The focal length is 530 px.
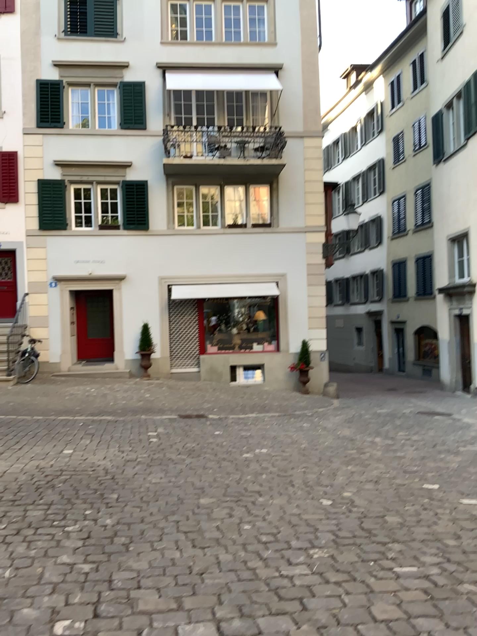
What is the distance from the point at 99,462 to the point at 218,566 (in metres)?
2.45

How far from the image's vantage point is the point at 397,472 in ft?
15.3

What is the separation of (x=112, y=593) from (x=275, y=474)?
2.26 metres

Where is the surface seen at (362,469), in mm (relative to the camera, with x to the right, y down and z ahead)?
(1121, 1419, 4738)

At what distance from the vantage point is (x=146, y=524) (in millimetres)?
3463

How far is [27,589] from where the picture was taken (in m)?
2.60

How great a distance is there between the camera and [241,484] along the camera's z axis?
4.34m

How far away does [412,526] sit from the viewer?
345 cm

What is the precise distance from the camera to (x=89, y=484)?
14.1 ft

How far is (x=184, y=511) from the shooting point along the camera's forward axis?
369 centimetres

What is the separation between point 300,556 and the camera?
298cm

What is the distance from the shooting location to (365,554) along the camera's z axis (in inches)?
119

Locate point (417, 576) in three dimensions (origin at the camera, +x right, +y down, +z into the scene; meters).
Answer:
(0.94, 1.39, 2.76)

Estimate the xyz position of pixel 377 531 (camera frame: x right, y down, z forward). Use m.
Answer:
(0.89, 1.40, 3.36)
